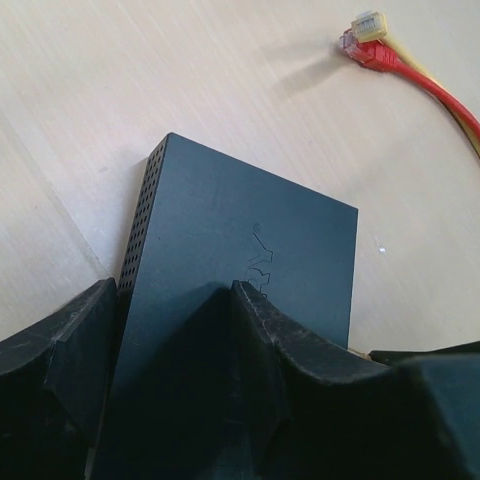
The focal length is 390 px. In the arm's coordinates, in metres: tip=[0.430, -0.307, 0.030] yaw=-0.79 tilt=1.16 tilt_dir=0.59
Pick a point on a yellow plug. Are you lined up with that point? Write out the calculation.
Yellow plug: at (368, 27)
Going straight down, the gripper lands at: (174, 288)
Error right in the picture ~ 0.117 m
Error up in the picture ~ 0.154 m
Picture right, in the arm's axes = (cos(yaw), sin(yaw)) = (cos(-0.79), sin(-0.79)) = (0.704, -0.710)
Picture up, in the arm's axes = (-sin(yaw), cos(yaw)) = (0.710, 0.704)
Move = error right * picture right + error up * picture up = 0.117 * (0.704, -0.710) + 0.154 * (0.710, 0.704) = (0.192, 0.025) m
Goal = tip + move = (0.430, -0.307) + (0.192, 0.025) = (0.622, -0.282) m
Distance to move = sqrt(0.192**2 + 0.025**2) = 0.194 m
Lined up (within 0.02 m)? 0.194 >= 0.02, so no
